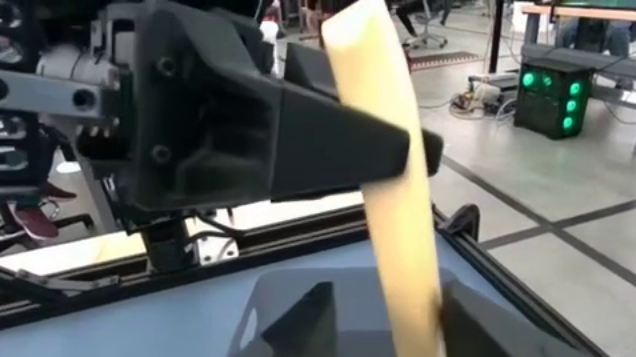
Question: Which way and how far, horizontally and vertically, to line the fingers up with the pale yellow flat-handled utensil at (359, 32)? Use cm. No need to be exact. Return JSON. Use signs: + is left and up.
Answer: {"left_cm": 1, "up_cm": 7}

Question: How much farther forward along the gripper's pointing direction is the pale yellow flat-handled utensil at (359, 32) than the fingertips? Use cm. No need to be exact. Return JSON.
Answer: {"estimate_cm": 2}

